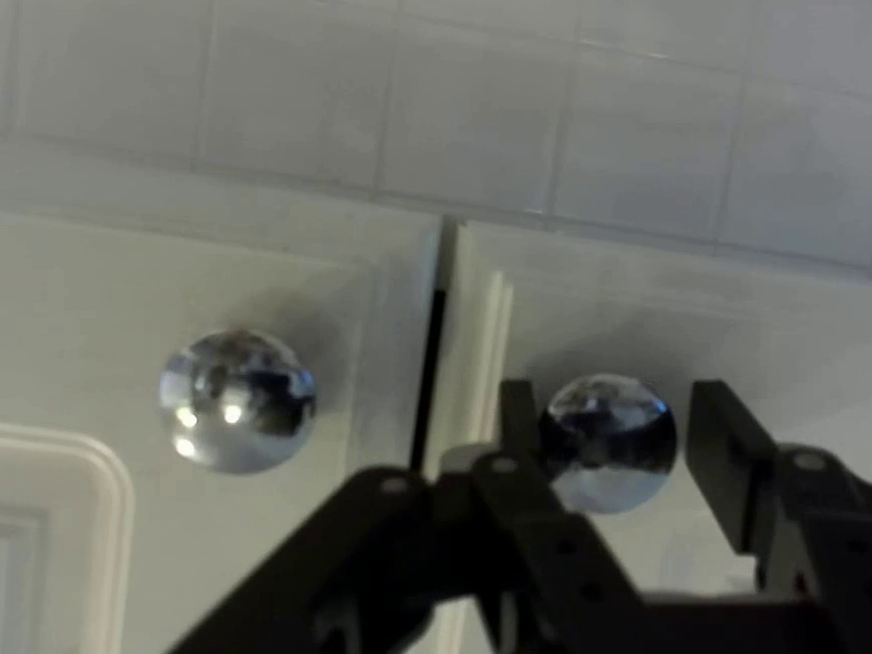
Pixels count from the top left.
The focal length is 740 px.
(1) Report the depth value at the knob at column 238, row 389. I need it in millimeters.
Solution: 151
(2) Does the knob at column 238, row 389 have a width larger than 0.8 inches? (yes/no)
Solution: Yes
